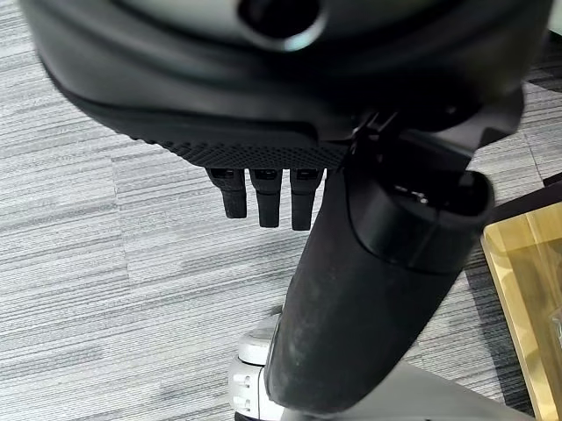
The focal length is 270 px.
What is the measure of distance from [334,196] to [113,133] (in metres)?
0.645

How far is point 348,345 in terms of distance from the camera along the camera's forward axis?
75mm

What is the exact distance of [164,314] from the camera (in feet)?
1.678

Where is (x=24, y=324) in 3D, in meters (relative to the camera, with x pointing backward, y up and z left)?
(-0.504, -0.199, 0.517)

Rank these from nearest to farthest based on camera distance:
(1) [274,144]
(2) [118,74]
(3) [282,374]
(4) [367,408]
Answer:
(2) [118,74]
(1) [274,144]
(3) [282,374]
(4) [367,408]

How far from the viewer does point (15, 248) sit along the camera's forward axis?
52.0 cm

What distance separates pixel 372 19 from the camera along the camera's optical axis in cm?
4.3

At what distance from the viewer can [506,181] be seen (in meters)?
0.551

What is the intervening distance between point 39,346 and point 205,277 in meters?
0.337

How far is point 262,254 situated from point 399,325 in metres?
0.473

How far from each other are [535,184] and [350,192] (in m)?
0.689

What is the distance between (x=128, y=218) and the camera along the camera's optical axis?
532 mm

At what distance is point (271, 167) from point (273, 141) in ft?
0.086

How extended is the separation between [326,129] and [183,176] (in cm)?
54.2

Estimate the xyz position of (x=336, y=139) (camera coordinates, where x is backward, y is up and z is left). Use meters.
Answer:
(-0.064, 0.020, -0.010)

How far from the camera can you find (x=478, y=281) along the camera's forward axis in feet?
1.742

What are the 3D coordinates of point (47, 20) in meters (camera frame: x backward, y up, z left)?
(-0.042, 0.032, 0.040)

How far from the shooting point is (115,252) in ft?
1.718

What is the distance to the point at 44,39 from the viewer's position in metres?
0.045

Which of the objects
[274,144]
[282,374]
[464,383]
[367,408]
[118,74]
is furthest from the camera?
[464,383]

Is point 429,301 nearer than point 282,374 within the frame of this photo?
Yes

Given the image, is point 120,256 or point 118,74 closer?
point 118,74

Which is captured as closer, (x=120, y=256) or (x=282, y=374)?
(x=282, y=374)
